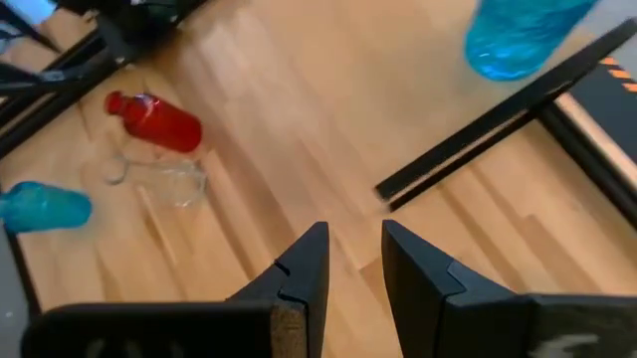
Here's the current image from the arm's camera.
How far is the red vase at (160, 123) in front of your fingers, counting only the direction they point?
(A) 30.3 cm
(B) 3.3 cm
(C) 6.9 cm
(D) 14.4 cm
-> (A)
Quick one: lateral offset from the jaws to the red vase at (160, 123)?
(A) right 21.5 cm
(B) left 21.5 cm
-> (B)
